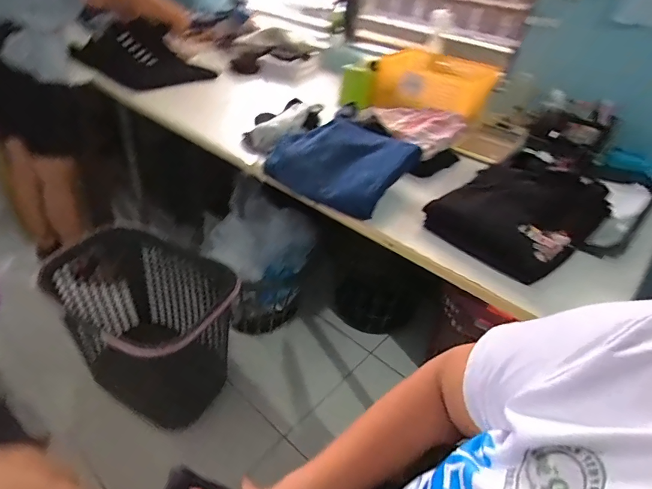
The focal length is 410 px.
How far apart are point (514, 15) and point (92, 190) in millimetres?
1391

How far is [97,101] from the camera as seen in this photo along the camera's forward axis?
3.725ft

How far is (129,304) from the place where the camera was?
120.4 cm

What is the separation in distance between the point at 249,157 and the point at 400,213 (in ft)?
1.106

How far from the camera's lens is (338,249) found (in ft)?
4.151

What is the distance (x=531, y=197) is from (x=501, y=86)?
1.679 ft

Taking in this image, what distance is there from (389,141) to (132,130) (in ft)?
2.718

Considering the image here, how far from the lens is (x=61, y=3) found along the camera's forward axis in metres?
0.994

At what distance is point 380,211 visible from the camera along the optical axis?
2.382 feet

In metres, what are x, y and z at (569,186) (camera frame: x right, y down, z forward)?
(0.417, -0.101, 0.758)

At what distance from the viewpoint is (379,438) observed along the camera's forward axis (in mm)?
446

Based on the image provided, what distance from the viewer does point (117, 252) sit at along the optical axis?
1.145 m

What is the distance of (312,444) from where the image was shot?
3.521ft

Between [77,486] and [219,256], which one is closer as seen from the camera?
[77,486]

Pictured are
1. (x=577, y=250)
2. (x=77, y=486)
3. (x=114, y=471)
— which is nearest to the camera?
(x=77, y=486)

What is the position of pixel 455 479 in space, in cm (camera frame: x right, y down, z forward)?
(8.3, 15.4, 27.9)

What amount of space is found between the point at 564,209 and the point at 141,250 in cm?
100.9

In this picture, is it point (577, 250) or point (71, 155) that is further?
point (71, 155)

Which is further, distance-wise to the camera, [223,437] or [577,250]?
[223,437]

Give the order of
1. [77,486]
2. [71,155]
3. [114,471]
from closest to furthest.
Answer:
[77,486], [114,471], [71,155]

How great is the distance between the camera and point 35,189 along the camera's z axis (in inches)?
50.62

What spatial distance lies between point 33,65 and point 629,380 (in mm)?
1324

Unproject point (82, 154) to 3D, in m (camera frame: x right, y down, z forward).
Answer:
(-0.791, -0.293, 1.261)
